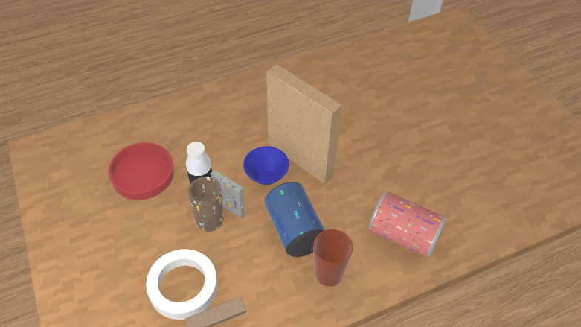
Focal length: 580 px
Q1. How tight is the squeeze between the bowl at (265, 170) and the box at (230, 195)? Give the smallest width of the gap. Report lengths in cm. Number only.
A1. 4.5

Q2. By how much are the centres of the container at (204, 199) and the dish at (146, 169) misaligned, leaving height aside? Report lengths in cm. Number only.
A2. 16.8

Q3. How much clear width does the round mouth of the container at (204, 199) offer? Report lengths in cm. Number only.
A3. 4.6

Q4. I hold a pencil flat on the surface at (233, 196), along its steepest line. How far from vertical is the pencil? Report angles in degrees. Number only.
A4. 0

